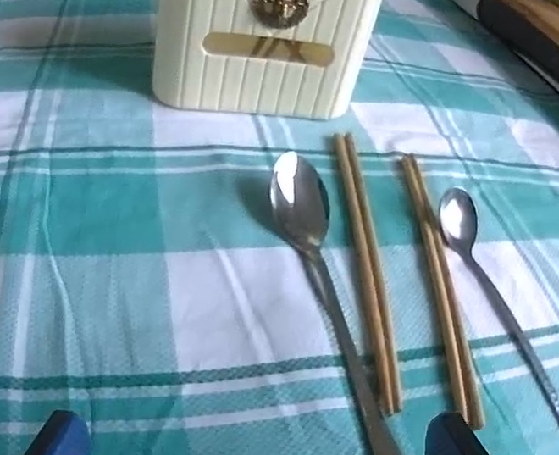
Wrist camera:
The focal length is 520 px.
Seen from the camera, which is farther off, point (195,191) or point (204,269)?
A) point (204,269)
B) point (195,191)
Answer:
B) point (195,191)
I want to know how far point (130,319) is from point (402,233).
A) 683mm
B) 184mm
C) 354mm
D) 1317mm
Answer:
B) 184mm
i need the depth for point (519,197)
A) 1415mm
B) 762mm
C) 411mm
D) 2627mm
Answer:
C) 411mm
